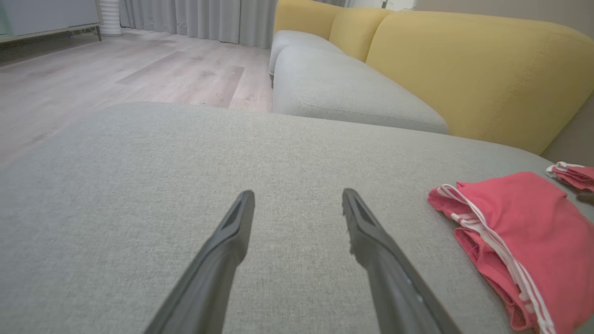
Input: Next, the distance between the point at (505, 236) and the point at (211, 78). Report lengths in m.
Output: 2.023 m
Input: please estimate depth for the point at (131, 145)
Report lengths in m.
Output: 0.288 m
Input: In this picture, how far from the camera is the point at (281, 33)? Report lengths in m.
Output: 2.198 m
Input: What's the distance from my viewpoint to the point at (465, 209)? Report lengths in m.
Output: 0.247 m
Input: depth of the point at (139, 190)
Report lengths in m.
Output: 0.228 m
